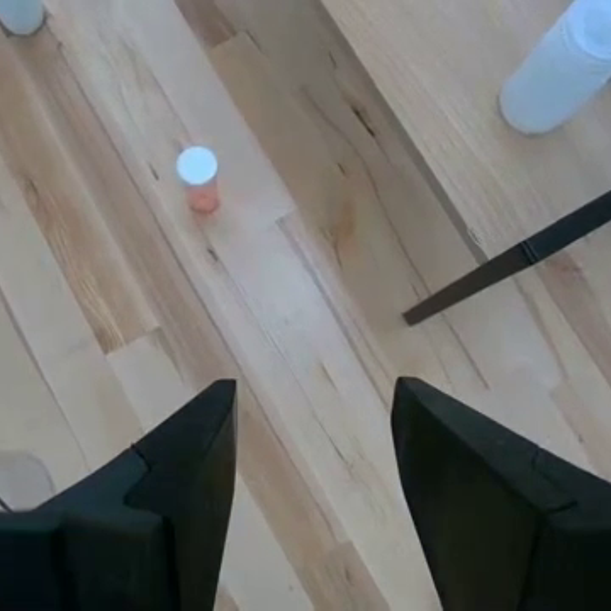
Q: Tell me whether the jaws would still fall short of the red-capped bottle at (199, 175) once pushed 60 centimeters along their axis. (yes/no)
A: no
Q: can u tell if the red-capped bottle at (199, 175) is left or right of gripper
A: left
